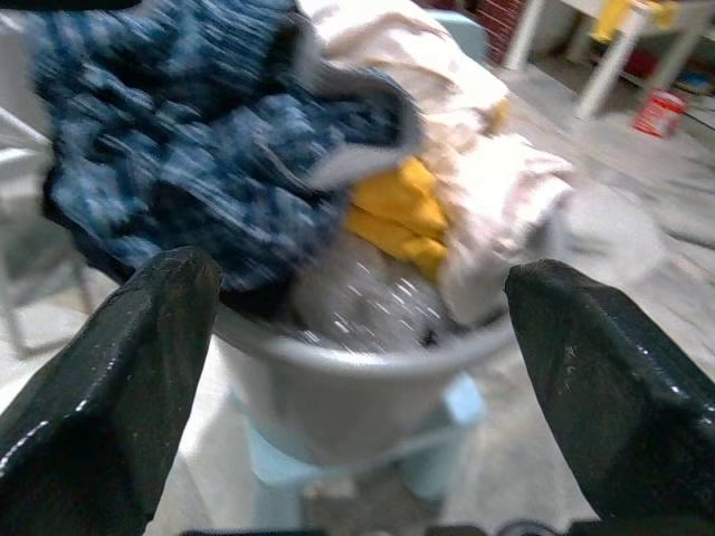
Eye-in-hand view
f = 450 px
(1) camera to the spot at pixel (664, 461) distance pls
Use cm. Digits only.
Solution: 6.0
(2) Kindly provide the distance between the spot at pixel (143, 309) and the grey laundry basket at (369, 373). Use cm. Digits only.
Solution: 20.2
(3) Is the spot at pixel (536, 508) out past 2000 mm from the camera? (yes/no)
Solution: no
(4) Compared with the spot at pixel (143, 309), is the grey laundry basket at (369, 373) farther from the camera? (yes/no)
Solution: yes
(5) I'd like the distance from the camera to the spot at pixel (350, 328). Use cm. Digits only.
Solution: 27.8
